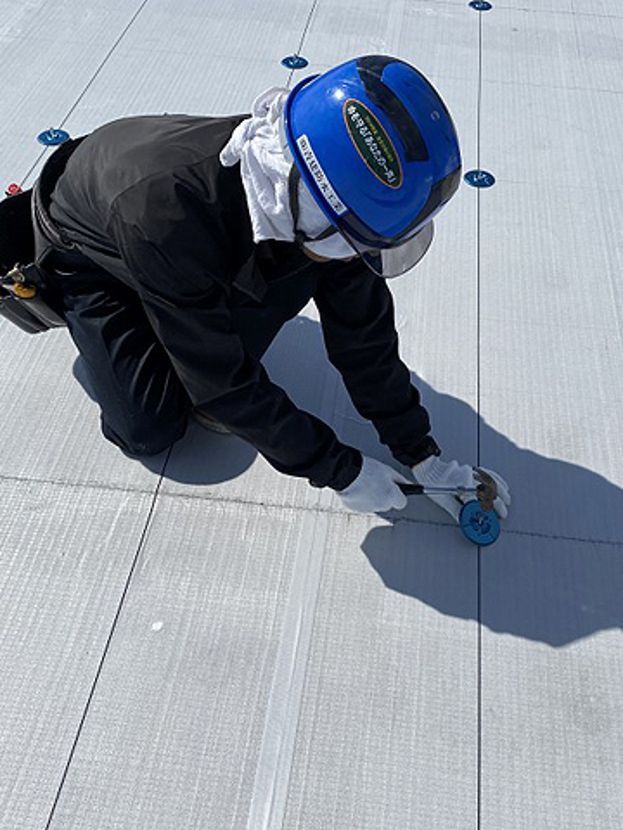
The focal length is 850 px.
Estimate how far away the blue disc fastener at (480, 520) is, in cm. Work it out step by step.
Edges: (477, 500), (478, 546)
Real span: about 10.9 cm
Span in the image = sqrt((478 - 477)^2 + (546 - 500)^2) = 46 px
Depth = focal length * real span / span in the image = 850 * 10.9 / 46 = 201.4 cm
